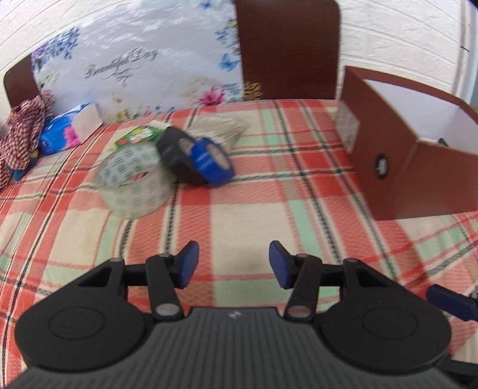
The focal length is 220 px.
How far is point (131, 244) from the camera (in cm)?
20.1
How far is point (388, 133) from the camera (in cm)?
16.5
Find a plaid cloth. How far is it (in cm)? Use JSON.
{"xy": [294, 191], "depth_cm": 24.0}
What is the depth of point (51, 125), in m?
0.345
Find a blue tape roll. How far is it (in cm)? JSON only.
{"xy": [211, 161], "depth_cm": 22.8}
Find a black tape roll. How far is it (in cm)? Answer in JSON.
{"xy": [175, 145], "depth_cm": 22.6}
